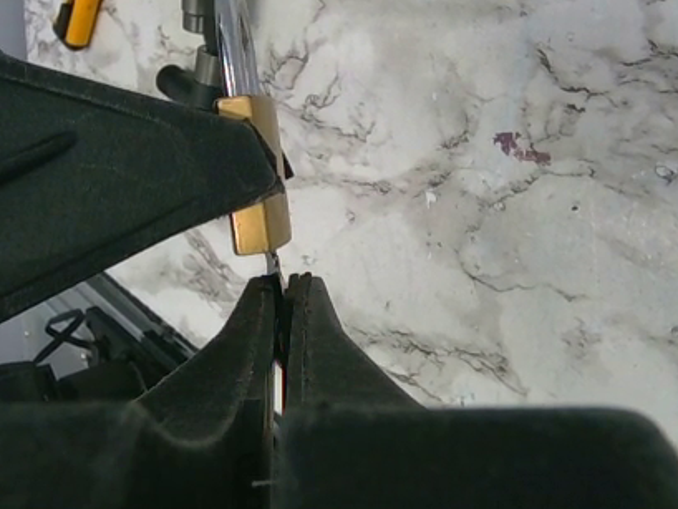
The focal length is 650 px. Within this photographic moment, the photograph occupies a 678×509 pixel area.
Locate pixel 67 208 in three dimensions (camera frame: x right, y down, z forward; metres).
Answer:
(-0.049, -0.008, 0.115)

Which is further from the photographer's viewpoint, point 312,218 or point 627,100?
point 312,218

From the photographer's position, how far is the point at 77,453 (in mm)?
32

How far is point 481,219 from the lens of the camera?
10.89 inches

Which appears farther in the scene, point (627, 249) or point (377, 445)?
point (627, 249)

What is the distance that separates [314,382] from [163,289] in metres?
0.431

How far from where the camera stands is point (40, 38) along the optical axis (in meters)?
0.568

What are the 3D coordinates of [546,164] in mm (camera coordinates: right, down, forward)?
(79, -35, 250)

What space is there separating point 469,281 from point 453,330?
2.7cm

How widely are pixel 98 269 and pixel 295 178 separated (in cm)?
24.5

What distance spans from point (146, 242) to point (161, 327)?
0.415 metres

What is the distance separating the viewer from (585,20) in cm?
22.5

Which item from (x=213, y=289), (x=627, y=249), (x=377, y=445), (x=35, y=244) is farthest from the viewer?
(x=213, y=289)

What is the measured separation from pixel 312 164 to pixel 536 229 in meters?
0.130

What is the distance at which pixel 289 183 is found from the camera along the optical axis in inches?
14.21

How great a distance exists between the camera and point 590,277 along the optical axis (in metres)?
0.248

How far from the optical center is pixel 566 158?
0.798ft

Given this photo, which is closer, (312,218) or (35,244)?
(35,244)

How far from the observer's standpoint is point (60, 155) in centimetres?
11.4

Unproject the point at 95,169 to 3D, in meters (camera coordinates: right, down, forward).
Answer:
(-0.044, -0.015, 0.115)

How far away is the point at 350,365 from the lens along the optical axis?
9.3 centimetres

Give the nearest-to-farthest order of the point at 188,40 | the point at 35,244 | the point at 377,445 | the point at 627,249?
the point at 377,445
the point at 35,244
the point at 627,249
the point at 188,40

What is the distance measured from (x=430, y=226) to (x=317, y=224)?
0.252 feet
